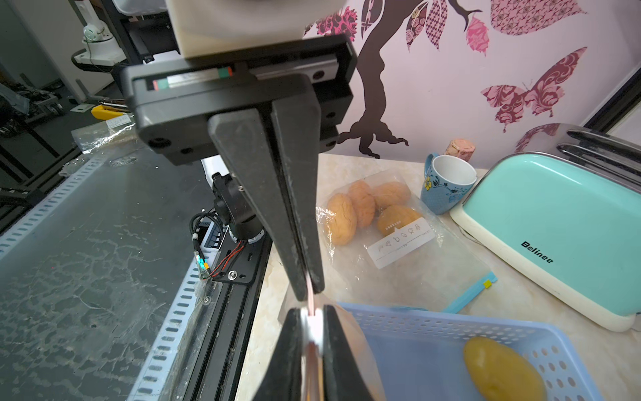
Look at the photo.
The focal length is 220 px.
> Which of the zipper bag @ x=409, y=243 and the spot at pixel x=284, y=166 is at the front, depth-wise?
The spot at pixel x=284, y=166
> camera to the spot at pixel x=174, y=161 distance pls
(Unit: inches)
4.5 in
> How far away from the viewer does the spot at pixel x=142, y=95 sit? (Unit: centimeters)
8.8 cm
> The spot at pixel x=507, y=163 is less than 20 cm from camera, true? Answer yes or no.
No
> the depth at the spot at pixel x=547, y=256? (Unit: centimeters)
36.2 cm
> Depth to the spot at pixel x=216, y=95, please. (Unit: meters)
0.092 m
